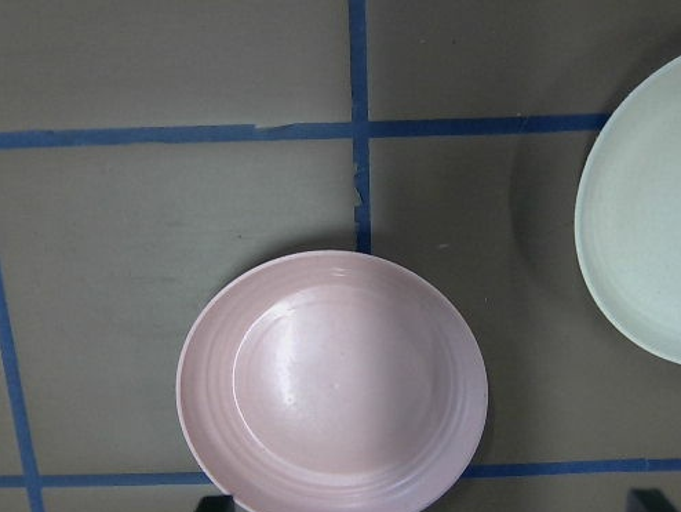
Please tell me the depth of pixel x=84, y=258 as seen from the camera. Tell me briefly. The depth is 0.428 metres.
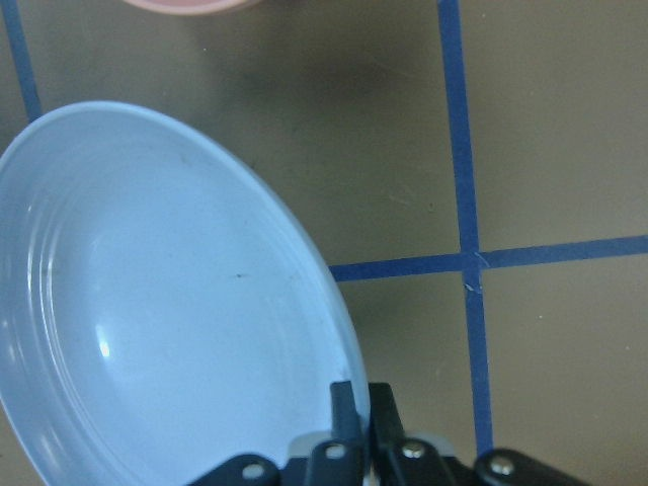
Please tell me the depth of pixel x=60, y=388 as seen from the camera. Tell me briefly. The depth is 0.206 metres.
